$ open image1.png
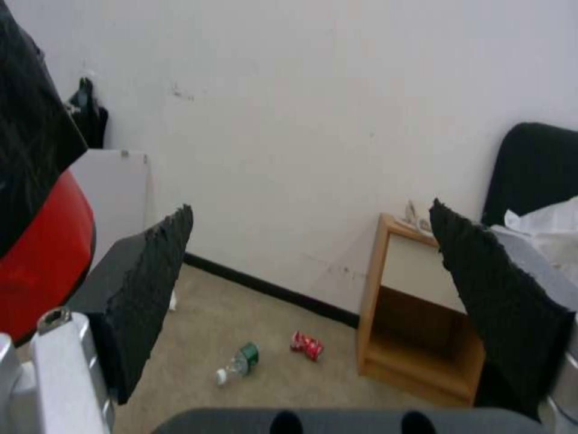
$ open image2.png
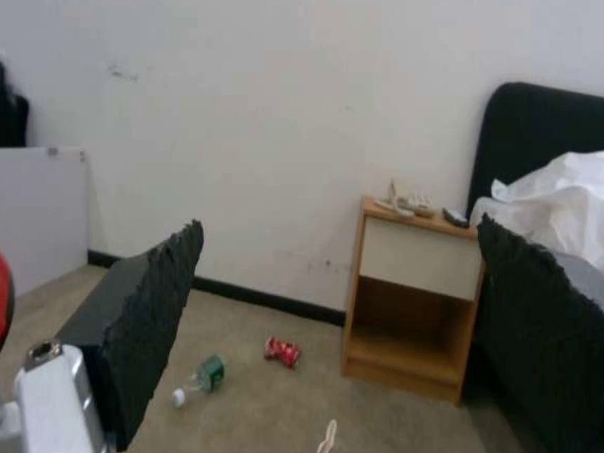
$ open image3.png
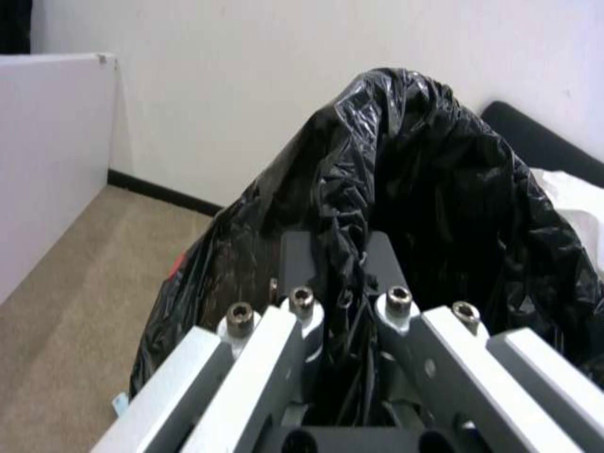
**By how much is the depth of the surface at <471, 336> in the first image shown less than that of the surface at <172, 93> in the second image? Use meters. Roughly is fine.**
0.4 meters

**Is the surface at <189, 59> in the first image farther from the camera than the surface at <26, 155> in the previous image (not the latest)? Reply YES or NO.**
YES

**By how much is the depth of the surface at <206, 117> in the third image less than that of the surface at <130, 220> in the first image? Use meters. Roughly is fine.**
0.2 meters

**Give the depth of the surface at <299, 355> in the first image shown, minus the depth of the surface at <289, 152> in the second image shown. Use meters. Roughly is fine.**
-0.3 meters

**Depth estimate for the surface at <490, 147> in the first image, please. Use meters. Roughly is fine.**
1.3 meters

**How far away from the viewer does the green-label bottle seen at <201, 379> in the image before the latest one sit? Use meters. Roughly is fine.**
1.0 meters

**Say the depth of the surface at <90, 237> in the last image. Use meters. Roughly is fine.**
1.0 meters

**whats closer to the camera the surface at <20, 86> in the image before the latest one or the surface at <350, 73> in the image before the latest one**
the surface at <350, 73> in the image before the latest one

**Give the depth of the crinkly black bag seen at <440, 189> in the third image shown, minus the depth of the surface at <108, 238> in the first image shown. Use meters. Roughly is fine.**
-1.2 meters

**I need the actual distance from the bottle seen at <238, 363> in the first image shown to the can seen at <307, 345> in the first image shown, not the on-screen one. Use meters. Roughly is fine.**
0.3 meters

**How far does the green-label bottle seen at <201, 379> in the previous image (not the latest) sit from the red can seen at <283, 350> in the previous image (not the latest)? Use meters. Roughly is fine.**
0.3 meters

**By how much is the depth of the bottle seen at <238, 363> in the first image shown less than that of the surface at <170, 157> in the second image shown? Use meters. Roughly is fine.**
0.6 meters

